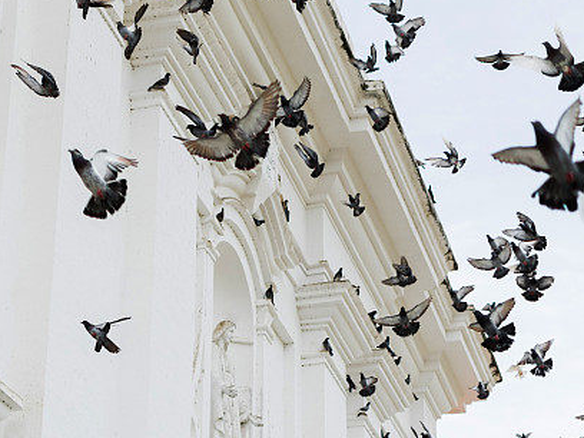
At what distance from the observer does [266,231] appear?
13.8m

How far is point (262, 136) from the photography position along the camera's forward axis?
924cm

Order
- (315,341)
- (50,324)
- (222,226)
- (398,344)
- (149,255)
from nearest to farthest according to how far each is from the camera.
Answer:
(50,324), (149,255), (222,226), (315,341), (398,344)

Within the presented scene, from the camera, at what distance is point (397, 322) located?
47.6 ft

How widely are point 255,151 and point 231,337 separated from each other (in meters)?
4.35

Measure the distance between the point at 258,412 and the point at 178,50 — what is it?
3.53 m

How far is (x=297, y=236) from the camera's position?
1517 cm

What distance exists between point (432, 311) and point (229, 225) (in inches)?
245

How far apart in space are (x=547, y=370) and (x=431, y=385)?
22.8 feet

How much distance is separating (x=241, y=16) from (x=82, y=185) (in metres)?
4.50

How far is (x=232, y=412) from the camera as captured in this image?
12.6 metres

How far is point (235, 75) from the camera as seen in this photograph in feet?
41.0

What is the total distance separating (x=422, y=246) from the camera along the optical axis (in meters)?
18.1

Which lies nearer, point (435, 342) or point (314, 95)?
point (314, 95)

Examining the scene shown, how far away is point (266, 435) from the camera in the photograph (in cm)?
1341

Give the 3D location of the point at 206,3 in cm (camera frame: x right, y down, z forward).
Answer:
(-55, -140, 1021)

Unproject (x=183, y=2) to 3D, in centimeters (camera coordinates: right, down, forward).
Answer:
(-74, -149, 1083)

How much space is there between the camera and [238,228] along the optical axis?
13.2 meters

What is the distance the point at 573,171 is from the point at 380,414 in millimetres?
10903

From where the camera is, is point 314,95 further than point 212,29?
Yes

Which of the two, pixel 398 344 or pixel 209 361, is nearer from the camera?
pixel 209 361

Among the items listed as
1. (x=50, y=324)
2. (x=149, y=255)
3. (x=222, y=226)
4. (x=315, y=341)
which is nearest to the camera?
(x=50, y=324)

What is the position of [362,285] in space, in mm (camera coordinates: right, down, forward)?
(778, 730, 17277)
